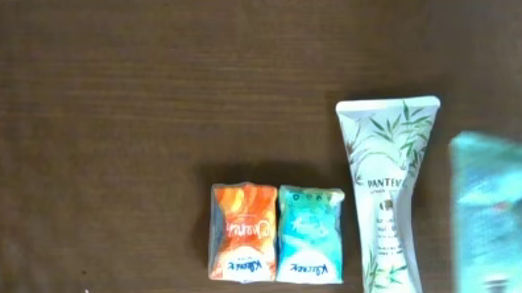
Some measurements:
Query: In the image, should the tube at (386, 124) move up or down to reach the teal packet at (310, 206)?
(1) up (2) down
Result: (2)
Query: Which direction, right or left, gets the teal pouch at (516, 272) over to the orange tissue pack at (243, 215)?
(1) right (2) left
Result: (2)
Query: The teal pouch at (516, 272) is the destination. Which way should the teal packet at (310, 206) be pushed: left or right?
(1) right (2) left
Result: (1)
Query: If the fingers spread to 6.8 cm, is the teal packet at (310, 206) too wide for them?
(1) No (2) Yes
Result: (1)
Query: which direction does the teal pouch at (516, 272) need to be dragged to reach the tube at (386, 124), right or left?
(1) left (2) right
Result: (1)
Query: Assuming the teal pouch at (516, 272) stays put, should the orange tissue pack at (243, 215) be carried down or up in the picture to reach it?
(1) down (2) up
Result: (1)
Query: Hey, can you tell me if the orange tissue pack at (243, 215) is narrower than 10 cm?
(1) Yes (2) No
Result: (1)
